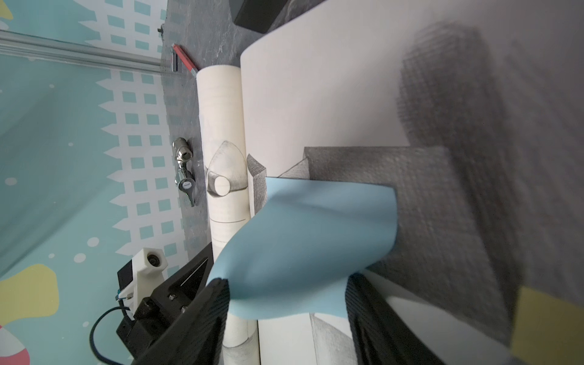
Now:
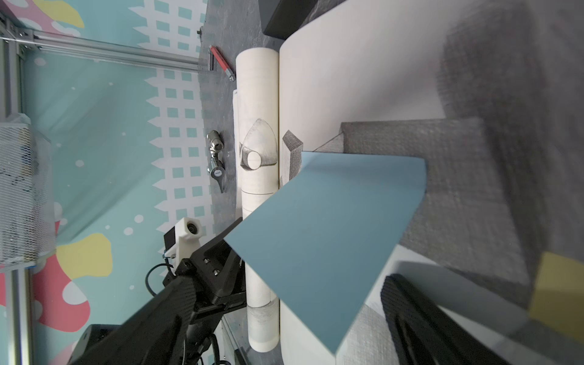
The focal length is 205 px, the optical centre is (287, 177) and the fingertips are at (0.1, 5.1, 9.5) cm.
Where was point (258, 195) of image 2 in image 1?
[229, 223]
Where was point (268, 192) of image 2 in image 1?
[239, 219]
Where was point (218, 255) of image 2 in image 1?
[187, 288]
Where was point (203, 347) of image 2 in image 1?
out of view
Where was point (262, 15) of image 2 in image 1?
[231, 6]
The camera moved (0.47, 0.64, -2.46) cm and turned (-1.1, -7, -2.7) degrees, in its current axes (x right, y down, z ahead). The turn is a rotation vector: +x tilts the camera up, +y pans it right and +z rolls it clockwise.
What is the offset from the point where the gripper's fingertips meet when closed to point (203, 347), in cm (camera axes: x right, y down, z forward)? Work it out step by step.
Match in image 1: out of view, so can't triangulate
Depth by eye ≈ 23.3 cm
Right of the camera ≈ -9.6 cm
Down from the camera ≈ 18.2 cm
Offset = (right, down, depth) - fingertips = (-9.6, 18.2, 23.3) - (0.1, 5.1, 9.5) = (-9.7, 13.1, 13.8) cm
Would the fingertips close on that exact spot? no
